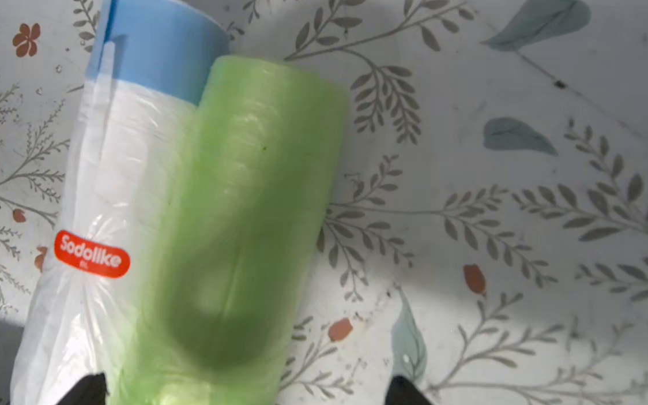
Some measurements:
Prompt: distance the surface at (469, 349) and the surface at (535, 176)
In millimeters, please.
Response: 60 millimeters

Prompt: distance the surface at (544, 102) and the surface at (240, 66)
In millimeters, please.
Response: 105 millimeters

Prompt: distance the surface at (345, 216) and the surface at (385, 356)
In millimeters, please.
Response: 50 millimeters

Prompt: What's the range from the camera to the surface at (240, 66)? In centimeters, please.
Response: 11.0 centimeters

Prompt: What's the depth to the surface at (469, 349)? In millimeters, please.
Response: 151 millimeters

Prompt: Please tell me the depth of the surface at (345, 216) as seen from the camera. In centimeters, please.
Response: 15.2 centimeters

